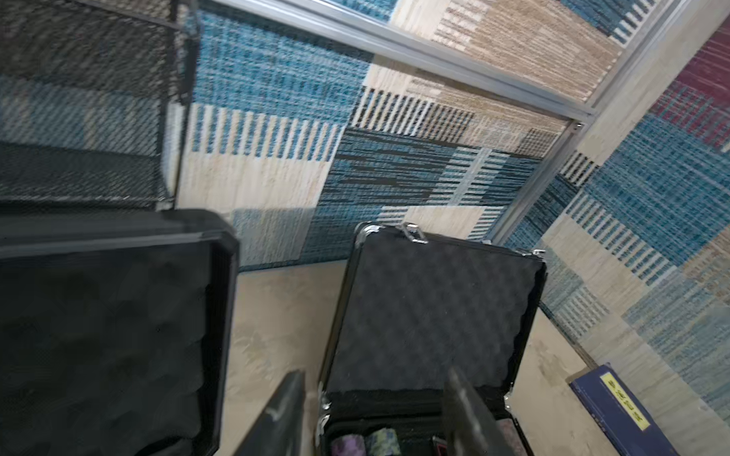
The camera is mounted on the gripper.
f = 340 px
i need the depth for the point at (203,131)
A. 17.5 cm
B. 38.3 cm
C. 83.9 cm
B
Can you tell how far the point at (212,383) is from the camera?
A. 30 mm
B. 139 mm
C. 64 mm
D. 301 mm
D
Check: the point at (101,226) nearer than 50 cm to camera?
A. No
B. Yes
B
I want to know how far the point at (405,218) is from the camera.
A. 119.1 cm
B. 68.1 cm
B
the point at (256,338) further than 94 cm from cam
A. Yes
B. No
B
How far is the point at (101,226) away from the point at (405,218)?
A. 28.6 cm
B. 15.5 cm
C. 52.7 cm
C
